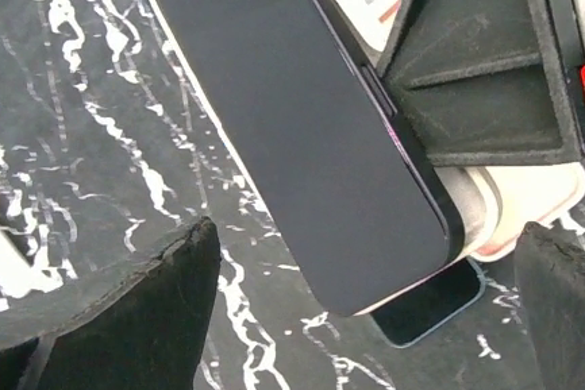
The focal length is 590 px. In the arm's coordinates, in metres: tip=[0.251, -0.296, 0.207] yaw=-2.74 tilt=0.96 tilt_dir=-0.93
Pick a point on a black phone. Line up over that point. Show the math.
Black phone: at (315, 130)
Where the gripper would land: (386, 227)
Gap right in the image ≈ -0.024 m
Gap up in the image ≈ 0.029 m
Image right, in the arm's axes = (cos(yaw), sin(yaw)) = (cos(-2.74), sin(-2.74)) = (-0.920, -0.391)
Image up, in the arm's axes = (-sin(yaw), cos(yaw)) = (0.391, -0.920)
Move = gap right × image right + gap up × image up = -0.024 × (-0.920, -0.391) + 0.029 × (0.391, -0.920) = (0.033, -0.017) m
New position = tip + move = (0.251, -0.296) + (0.033, -0.017) = (0.284, -0.313) m
Distance to move = √(0.033² + (-0.017)²) = 0.037 m
Lined up to begin with (within 0.02 m)? 0.037 ≥ 0.02, so no
